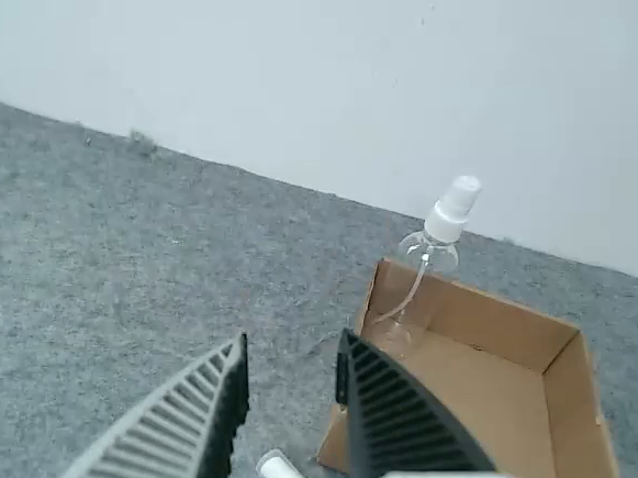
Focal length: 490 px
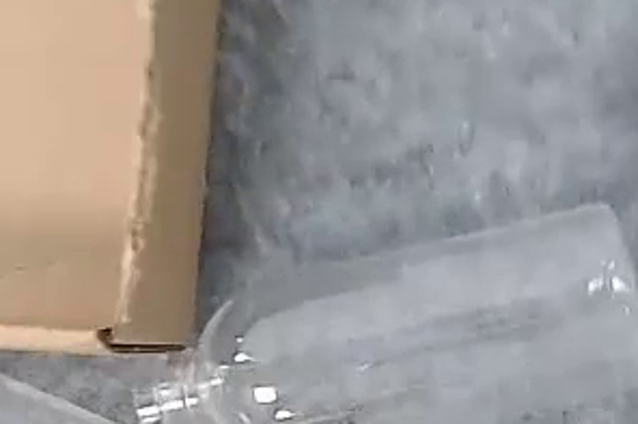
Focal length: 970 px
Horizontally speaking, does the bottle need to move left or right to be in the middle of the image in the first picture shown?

Left

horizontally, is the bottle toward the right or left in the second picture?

Right

